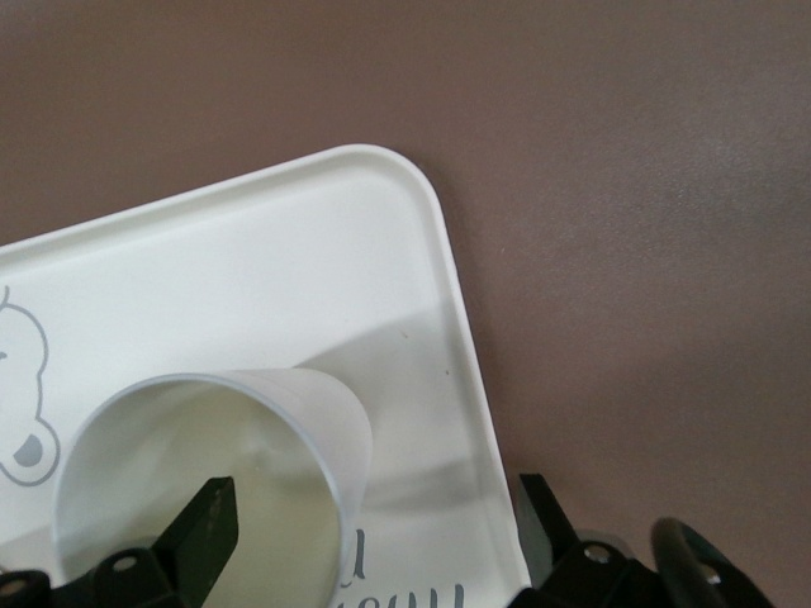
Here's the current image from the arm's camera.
With respect to the picture, does the tray at (313, 260) head down or up to reach the cup at (153, 474)?
Answer:
down
Right or left — which way should the gripper go to line up with the tray at (313, 260)?
Answer:
left
What horizontal direction, left or right, takes the cup at (153, 474) to the tray at (313, 260) in this picture?
Answer:
right
